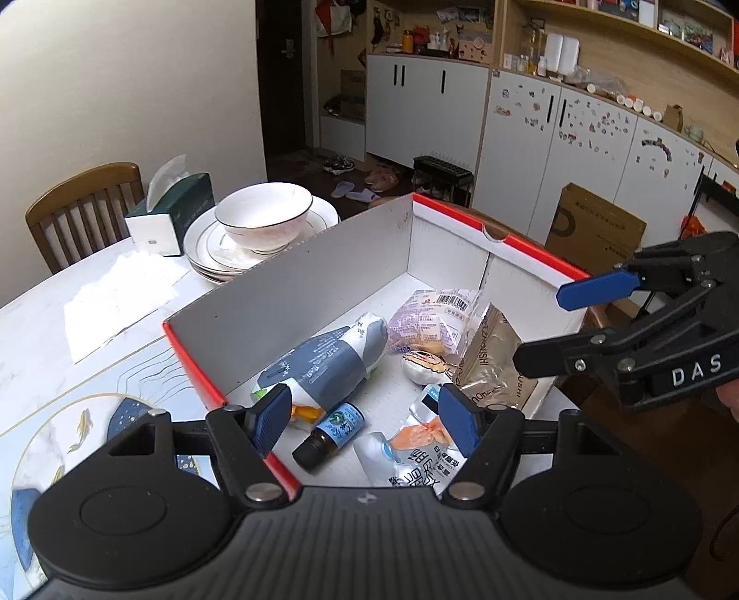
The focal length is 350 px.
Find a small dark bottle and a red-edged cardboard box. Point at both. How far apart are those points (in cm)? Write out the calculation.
Small dark bottle: at (328, 436), depth: about 24.6 cm
Red-edged cardboard box: at (287, 300), depth: about 29.8 cm
Difference in the image plane: about 11.1 cm
Depth difference = 29.8 - 24.6 = 5.2 cm
Total distance = sqrt(difference in the image plane^2 + depth difference^2) = sqrt(11.1^2 + 5.2^2) = 12.3 cm
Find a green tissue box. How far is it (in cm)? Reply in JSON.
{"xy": [185, 199], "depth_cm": 45.3}
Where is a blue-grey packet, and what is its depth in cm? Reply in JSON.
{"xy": [324, 365], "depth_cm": 24.2}
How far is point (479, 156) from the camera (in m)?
1.82
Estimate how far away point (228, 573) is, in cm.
3.8
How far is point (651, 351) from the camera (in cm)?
9.0
